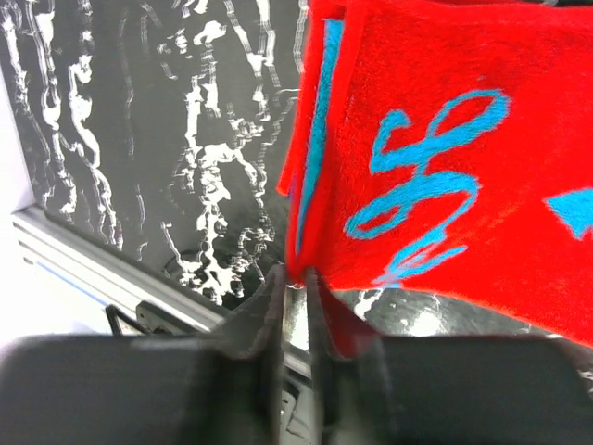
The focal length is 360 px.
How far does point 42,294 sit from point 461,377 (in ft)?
1.992

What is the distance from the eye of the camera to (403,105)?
16.9 cm

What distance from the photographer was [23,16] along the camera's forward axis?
11.21 inches

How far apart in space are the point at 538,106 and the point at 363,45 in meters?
0.080

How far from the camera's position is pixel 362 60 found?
0.547 feet

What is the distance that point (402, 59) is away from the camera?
0.526 feet

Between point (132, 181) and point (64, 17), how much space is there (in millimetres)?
129

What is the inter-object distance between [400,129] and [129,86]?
0.209 metres

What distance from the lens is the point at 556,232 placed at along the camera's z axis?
0.173 metres

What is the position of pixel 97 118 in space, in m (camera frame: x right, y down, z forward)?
(-0.169, -0.090, 0.300)

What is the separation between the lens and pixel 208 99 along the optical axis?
0.244 m

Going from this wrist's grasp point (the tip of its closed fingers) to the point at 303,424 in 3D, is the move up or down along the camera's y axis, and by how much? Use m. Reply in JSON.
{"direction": "down", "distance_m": 0.181}

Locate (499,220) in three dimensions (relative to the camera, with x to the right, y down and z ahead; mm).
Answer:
(100, -3, 180)

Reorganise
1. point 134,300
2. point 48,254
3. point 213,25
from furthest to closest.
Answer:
point 48,254
point 134,300
point 213,25

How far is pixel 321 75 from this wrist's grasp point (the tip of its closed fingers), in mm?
99

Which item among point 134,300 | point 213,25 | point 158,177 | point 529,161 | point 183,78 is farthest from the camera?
point 134,300

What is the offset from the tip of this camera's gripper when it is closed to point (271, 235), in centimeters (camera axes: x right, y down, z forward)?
(-2.0, -1.3, 12.5)

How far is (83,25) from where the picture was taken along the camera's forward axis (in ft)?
0.862

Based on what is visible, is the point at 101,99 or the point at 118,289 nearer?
the point at 101,99

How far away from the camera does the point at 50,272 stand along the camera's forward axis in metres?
0.456

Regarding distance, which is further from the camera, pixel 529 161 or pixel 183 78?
pixel 183 78

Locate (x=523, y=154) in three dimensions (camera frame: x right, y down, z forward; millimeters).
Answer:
(101, -33, 162)

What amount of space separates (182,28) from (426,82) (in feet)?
0.524

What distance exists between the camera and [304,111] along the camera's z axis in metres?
0.193

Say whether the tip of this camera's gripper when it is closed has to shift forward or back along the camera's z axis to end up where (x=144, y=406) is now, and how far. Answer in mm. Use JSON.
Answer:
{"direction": "back", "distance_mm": 112}

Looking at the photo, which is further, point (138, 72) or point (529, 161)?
point (138, 72)

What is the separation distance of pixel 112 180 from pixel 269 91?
0.624ft
